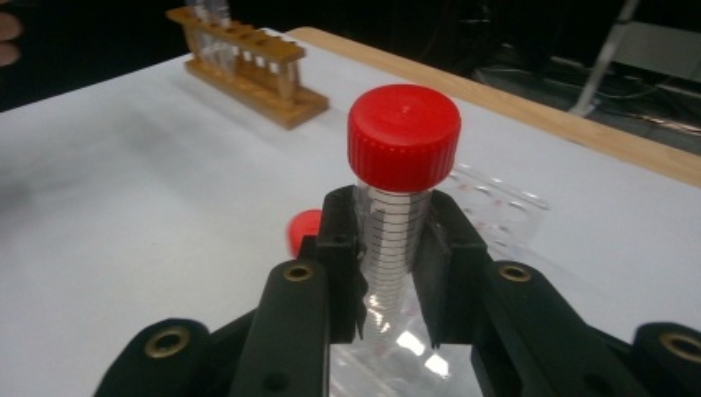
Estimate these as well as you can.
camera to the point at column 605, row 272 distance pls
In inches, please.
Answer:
Somewhere near 10.5 inches.
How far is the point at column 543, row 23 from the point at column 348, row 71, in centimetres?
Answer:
The distance is about 142.4 centimetres.
